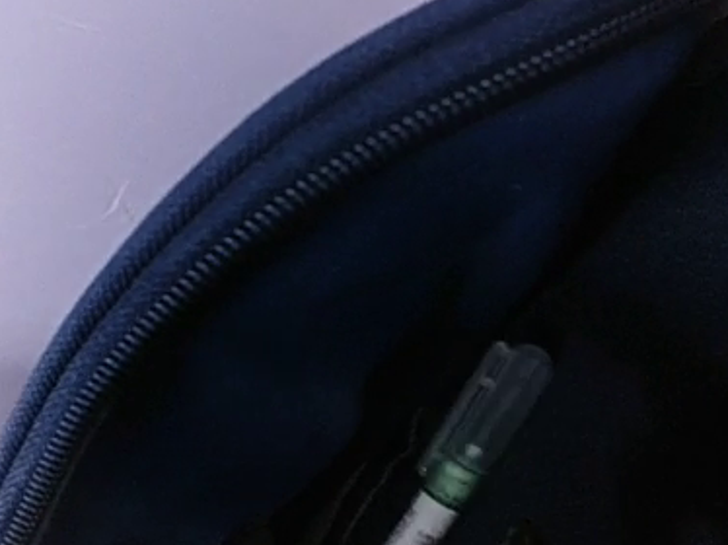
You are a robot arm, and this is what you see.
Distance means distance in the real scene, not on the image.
[request] Point <109, 39> and point <111, 152>: distance?
[reply] About 10.2 cm.
[request] Find the depth of point <154, 294>.
[reply] About 7.6 cm.
[request] Which one is closer up, point <109, 39> or point <283, 181>?
[reply] Point <283, 181>.
[request] Which one is less deep in the scene, point <106, 39> or point <481, 96>?
[reply] Point <481, 96>.
[request] Could you work out the distance between point <481, 96> and point <283, 181>?
[reply] About 2.7 cm.
[request] Could you estimate how far point <226, 109> is from the camera?
[reply] About 59.5 cm.
[request] What is the depth value of point <111, 152>?
[reply] About 55.4 cm.
